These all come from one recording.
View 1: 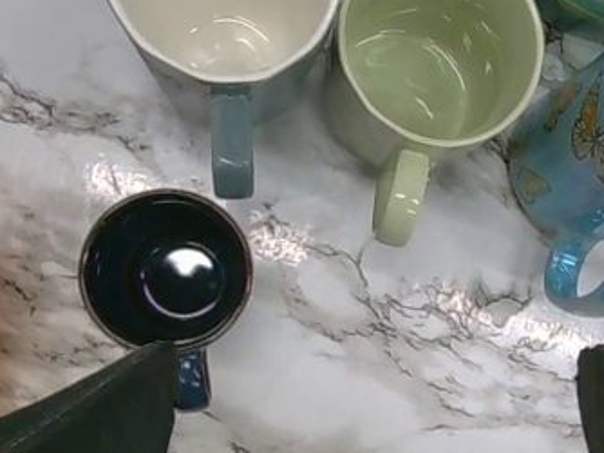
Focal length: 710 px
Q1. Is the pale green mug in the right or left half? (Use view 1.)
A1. Right.

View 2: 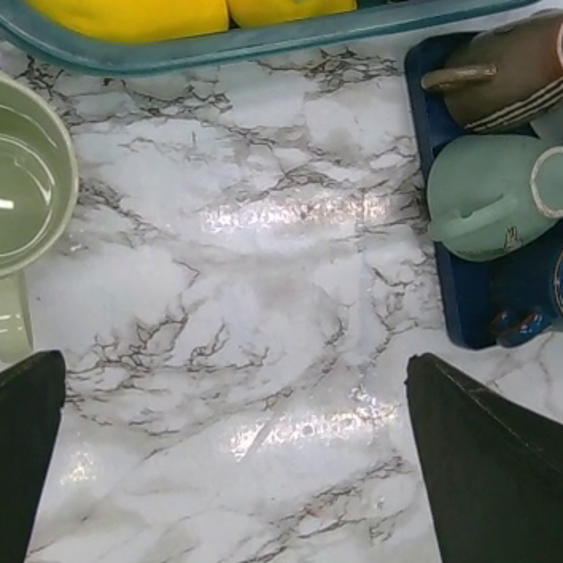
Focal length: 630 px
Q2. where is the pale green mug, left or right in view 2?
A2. Right.

